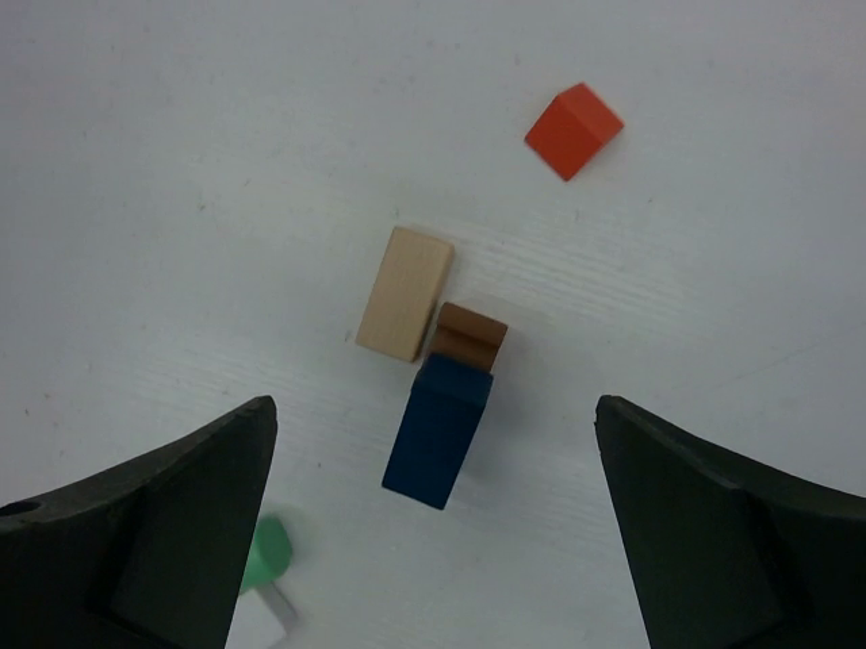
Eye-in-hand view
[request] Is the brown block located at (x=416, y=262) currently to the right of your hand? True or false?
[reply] false
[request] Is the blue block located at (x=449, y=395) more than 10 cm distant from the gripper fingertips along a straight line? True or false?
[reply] false
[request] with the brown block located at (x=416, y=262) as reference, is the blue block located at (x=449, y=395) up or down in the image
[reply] down
